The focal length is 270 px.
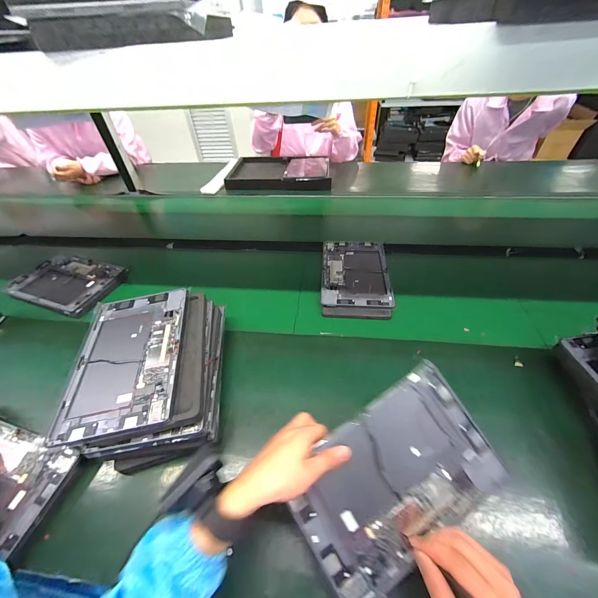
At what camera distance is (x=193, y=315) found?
482 mm

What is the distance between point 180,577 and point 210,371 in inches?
9.57

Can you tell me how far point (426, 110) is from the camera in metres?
1.981

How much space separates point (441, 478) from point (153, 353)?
446 millimetres

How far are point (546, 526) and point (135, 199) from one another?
141.4 centimetres

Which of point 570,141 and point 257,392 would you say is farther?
point 570,141

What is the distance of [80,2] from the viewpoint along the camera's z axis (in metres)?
0.249

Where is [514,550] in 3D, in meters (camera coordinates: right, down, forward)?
(0.262, 0.307, 0.330)

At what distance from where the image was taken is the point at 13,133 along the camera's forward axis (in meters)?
1.771

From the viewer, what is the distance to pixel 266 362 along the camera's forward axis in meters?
0.541

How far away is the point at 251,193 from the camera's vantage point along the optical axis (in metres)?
1.076

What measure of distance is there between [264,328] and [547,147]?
6.900ft

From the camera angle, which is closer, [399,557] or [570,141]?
[399,557]

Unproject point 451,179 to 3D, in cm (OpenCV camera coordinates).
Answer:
(65.1, -50.9, 115.8)

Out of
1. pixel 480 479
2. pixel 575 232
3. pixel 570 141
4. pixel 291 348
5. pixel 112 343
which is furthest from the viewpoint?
pixel 570 141

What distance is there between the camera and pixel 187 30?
0.258 m

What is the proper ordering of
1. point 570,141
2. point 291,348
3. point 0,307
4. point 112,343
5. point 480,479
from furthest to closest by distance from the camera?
point 570,141, point 0,307, point 291,348, point 112,343, point 480,479

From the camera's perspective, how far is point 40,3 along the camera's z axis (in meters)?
0.248

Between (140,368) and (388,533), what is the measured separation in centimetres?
40.2

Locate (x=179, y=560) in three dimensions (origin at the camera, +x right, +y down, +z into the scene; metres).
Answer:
(-0.113, 0.249, 0.257)

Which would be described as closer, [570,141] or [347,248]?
[347,248]

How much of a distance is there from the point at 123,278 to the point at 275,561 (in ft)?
2.258

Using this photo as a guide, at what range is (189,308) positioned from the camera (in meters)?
0.491
